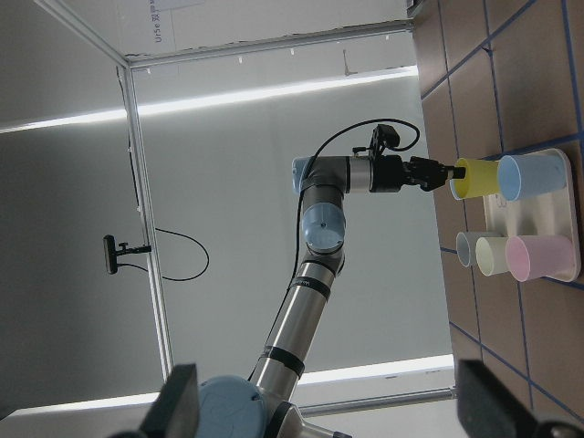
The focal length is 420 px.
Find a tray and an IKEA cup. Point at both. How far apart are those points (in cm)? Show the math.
Tray: at (544, 214), depth: about 75.0 cm
IKEA cup: at (534, 255), depth: about 66.7 cm
Gap across the image: about 9.2 cm
Depth gap = 75.0 - 66.7 = 8.3 cm
Total distance = sqrt(gap across the image^2 + depth gap^2) = sqrt(9.2^2 + 8.3^2) = 12.4 cm
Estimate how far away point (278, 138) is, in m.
2.188
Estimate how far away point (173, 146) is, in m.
2.213
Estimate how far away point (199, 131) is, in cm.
220.1
